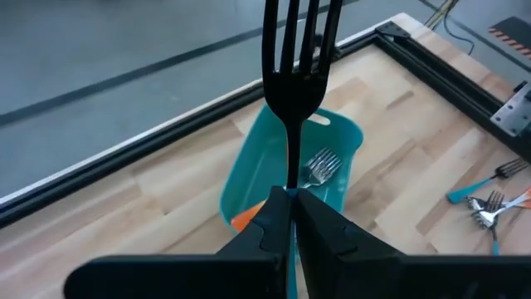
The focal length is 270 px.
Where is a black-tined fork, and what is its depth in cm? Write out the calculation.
Position in the image: (294, 85)
Endpoints: (264, 87), (323, 97)
Size in the image = √((323 − 264)² + (97 − 87)²) = 60 px
Physical size ≈ 2.4 cm
Distance from the camera = focal length × physical size ÷ size in the image = 270 × 2.4 ÷ 60 = 10.8 cm
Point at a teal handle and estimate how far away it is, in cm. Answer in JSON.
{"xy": [456, 195], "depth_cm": 42.2}
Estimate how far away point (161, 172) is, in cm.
38.8
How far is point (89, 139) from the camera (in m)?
1.35
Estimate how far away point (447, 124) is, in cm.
50.5
